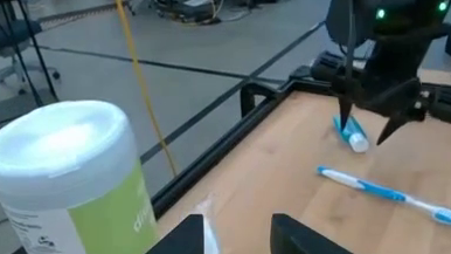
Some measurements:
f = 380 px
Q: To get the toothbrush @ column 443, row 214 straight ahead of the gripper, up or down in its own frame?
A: down
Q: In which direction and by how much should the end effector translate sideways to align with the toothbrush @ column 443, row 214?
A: right: 26.3 centimeters
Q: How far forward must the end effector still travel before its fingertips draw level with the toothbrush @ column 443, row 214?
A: 28.3 centimeters
